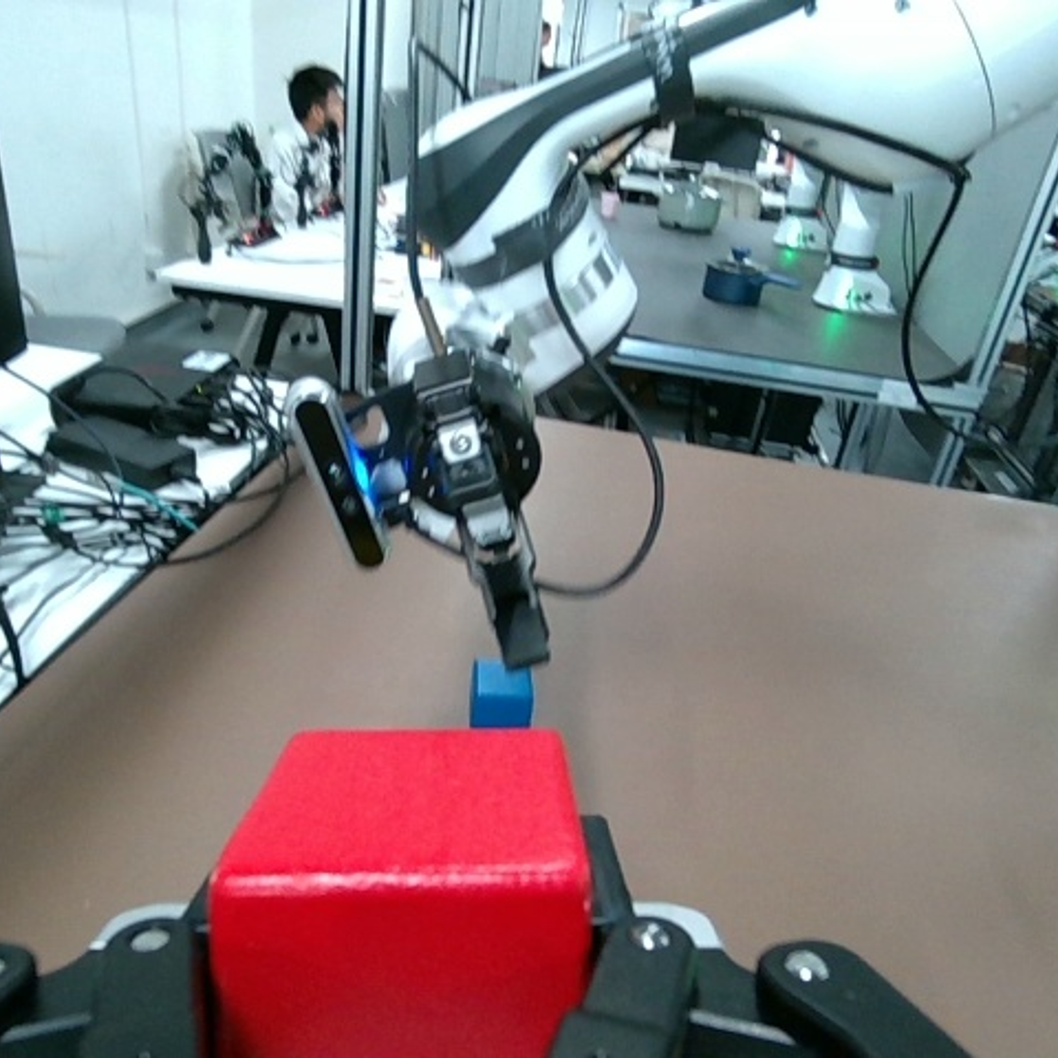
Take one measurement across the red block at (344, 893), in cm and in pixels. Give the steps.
Physical span ~ 4.9 cm
Opposite edges: (210, 893), (589, 893)
Span in pixels = 589 - 210 = 379 px
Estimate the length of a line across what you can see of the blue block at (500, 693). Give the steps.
Physical span ~ 5.0 cm
Opposite edges: (472, 693), (532, 693)
Span in pixels = 532 - 472 = 60 px
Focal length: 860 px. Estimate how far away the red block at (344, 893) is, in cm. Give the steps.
Depth = focal length * physical span / span in pixels = 860 * 4.9 / 379 = 11.1 cm
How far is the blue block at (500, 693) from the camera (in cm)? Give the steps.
Depth = focal length * physical span / span in pixels = 860 * 5.0 / 60 = 71.7 cm
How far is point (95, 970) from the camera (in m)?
0.108
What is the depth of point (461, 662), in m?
0.834
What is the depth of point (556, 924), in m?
0.109
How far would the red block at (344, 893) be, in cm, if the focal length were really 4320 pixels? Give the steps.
Depth = focal length * physical span / span in pixels = 4320 * 4.9 / 379 = 55.9 cm
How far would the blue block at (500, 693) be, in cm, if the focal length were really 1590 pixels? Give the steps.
Depth = focal length * physical span / span in pixels = 1590 * 5.0 / 60 = 132.5 cm
